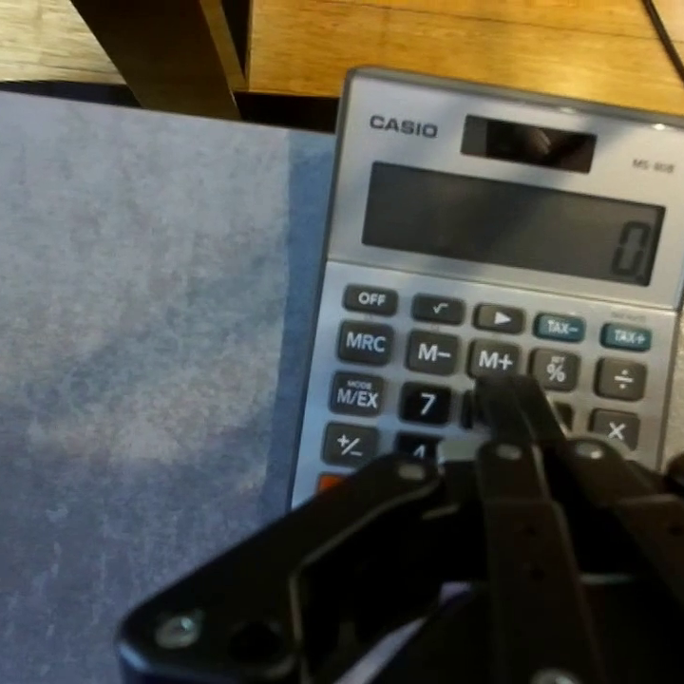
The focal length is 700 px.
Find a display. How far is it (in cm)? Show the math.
Location: (442, 215)
Opposite edges: (367, 202), (655, 248)
Size in the image = √((655 − 367)² + (248 − 202)²) = 292 px
True size ≈ 8.1 cm
Depth = focal length × true size ÷ size in the image = 700 × 8.1 ÷ 292 = 19.4 cm
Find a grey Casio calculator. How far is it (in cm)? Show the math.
Location: (518, 198)
Opposite edges: (320, 285), (675, 330)
Size in the image = √((675 − 320)² + (330 − 285)²) = 358 px
True size ≈ 10.0 cm
Depth = focal length × true size ÷ size in the image = 700 × 10.0 ÷ 358 = 19.6 cm
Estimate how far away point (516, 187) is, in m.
0.19
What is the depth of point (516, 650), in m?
0.07
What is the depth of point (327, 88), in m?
0.99
